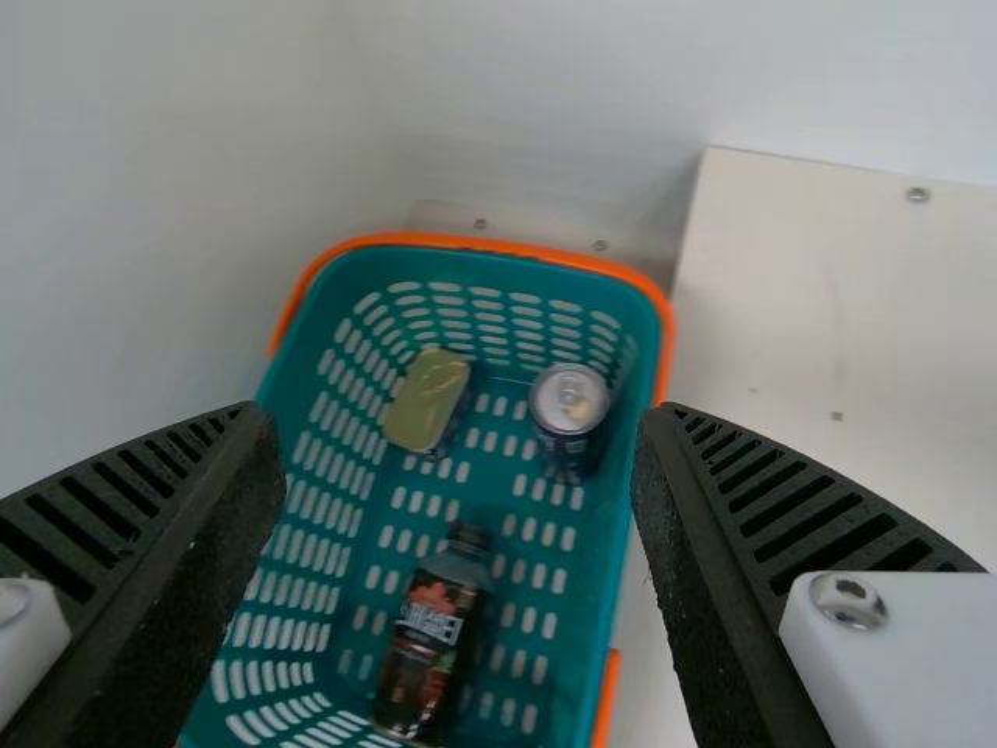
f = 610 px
1. Hey, how wide's the tin in m?
approximately 0.061m
2. how long is the tin
I need it in m.
approximately 0.099m
3. Which is farther out, the smooth label or the tin?
the tin
4. Give me the range from the camera to the can. I need it in m.
approximately 0.430m
